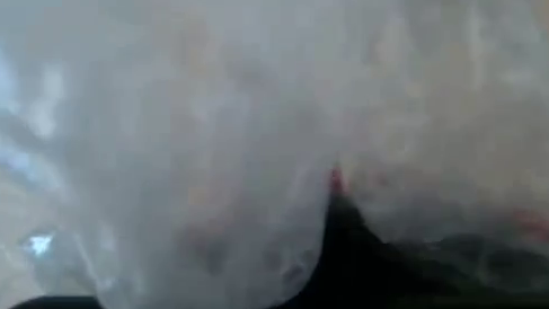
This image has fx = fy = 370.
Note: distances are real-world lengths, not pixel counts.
Point 99,43 is how far from point 53,115? A rough figure will do.

About 4 cm

Taking depth into account, what's the distance between point 74,44 and point 31,166? A rough figure will do.

About 6 cm

How far off is point 31,166 from whoever took this picture? A rough figure will do.

About 16 cm

What's the camera's distance to point 74,44? A rough figure will do.

About 16 cm

At what distance from the camera does point 99,43 appear? A rough figure will do.

About 16 cm

Measure point 73,91 to point 97,130, straight line. A rough figure will do.

About 2 cm

Need depth of point 60,126 from the camera. A rough figure will do.

About 16 cm

What distance is point 97,130 from the camera at? A rough figure will do.

About 16 cm

